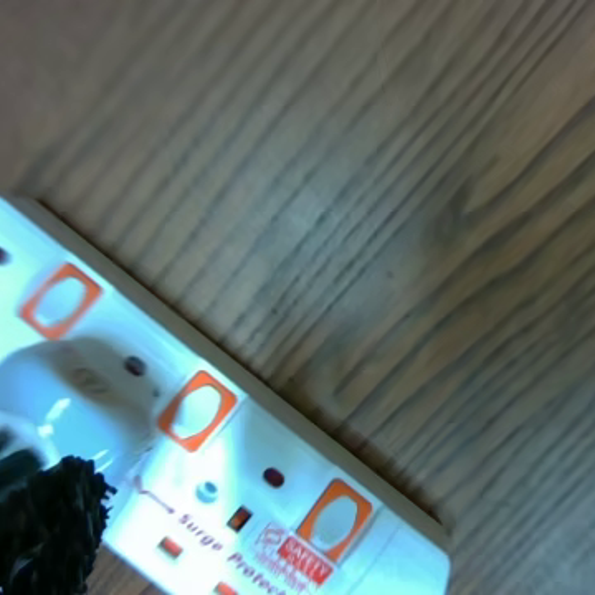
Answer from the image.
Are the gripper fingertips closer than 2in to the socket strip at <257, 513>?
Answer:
No
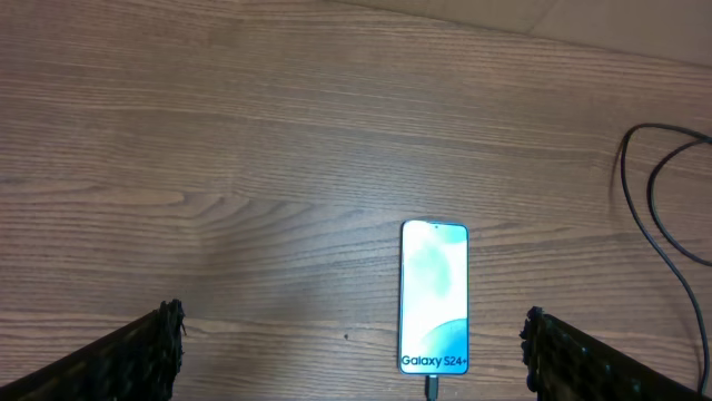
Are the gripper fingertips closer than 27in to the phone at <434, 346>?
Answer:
Yes
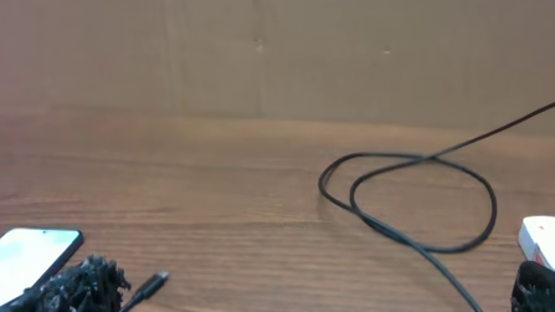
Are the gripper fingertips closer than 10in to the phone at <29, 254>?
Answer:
No
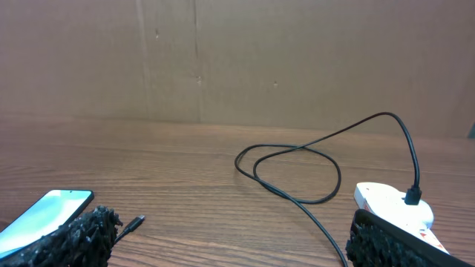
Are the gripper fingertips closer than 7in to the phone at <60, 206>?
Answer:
No
